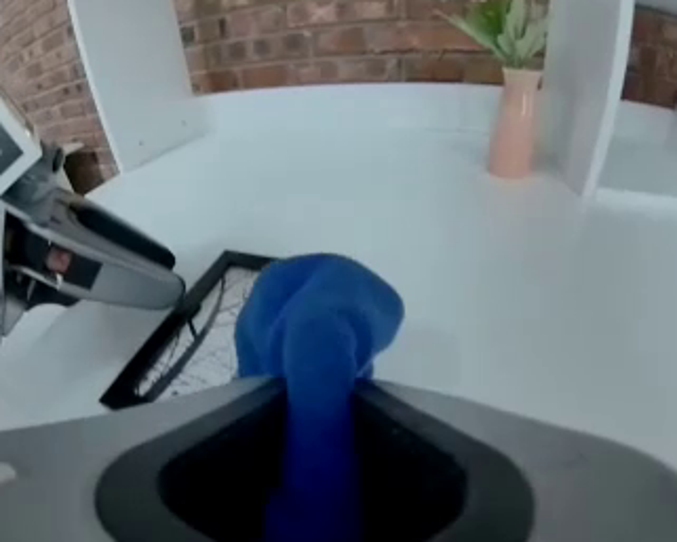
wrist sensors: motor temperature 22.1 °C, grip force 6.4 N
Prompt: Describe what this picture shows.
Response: A gripper holds a blue cloth over a white surface with a black-framed picture, a pink vase with green leaves, and another robot gripper at the left, in front of a brick wall.

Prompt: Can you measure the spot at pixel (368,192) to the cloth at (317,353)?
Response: roughly 0.281 m

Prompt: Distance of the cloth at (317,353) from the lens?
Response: roughly 0.106 m

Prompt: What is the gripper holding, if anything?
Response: A blue cloth

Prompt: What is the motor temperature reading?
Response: 22.1 °C

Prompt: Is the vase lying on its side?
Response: No

